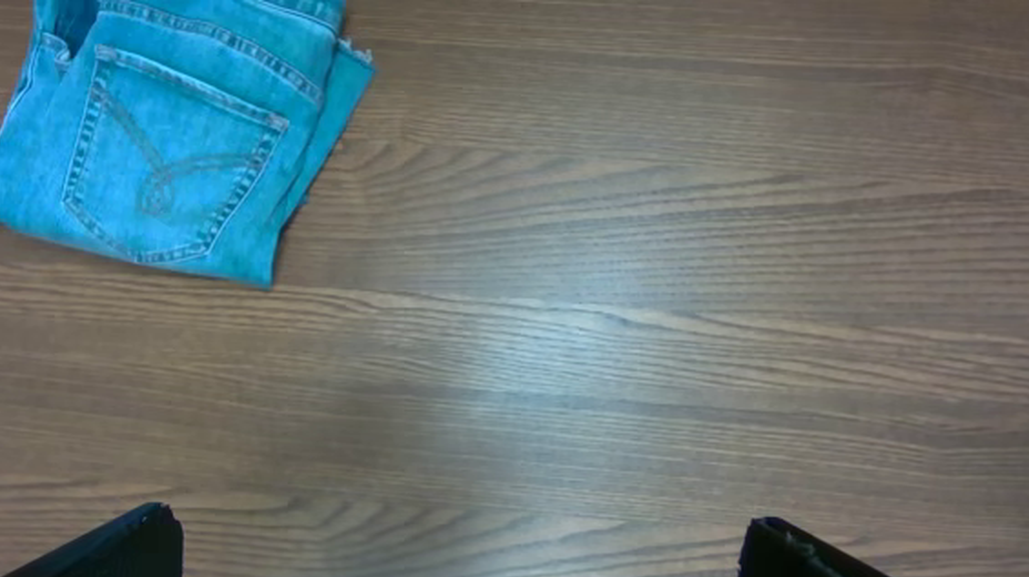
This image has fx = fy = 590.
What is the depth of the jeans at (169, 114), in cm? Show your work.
Actual size ~ 24.1 cm
Edge pixels: (18, 77), (328, 154)
Size in pixels = sqrt((328 - 18)**2 + (154 - 77)**2) = 319 px
Distance from the camera = focal length * actual size / size in pixels = 590 * 24.1 / 319 = 44.6 cm
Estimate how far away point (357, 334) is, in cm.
46.2
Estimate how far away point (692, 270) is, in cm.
46.9
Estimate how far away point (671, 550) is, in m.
0.45
